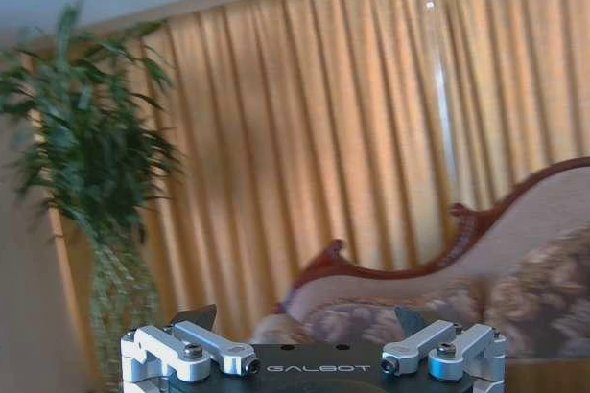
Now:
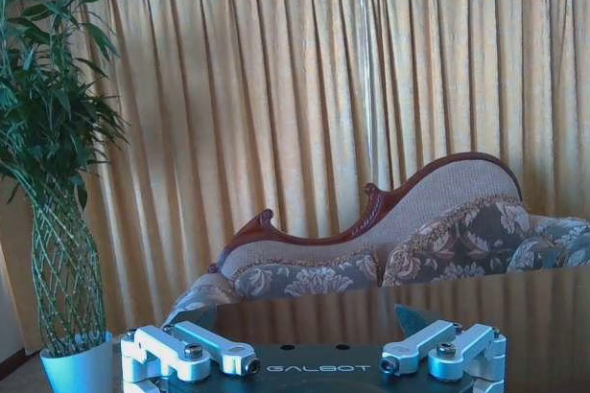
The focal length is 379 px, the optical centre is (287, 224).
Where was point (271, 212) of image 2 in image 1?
[340, 242]
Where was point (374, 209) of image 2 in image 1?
[465, 234]
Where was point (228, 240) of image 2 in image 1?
[295, 275]
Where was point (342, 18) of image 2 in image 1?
[409, 22]
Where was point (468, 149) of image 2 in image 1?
[575, 154]
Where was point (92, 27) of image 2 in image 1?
[148, 61]
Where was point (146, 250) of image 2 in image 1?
[208, 287]
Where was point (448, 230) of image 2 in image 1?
[572, 256]
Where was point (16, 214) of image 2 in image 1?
[84, 254]
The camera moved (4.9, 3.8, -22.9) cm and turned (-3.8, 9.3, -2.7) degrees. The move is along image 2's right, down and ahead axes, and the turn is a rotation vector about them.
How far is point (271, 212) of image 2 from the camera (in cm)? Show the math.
Match in image 1: (340, 242)
Lens distortion: small
With the camera's turn undone = (340, 242) rotated by (3.8, -9.3, 2.7) degrees = (278, 218)
Parallax in x = 278 - 271 = 7 px, too small to triangulate
Depth by eye ≈ 200.3 cm
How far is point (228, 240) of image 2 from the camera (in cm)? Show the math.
Match in image 1: (295, 275)
Lens distortion: small
With the camera's turn undone = (295, 275) rotated by (3.8, -9.3, 2.7) degrees = (231, 249)
Parallax in y = 249 - 240 = 9 px, too small to triangulate
Depth by eye ≈ 255.6 cm
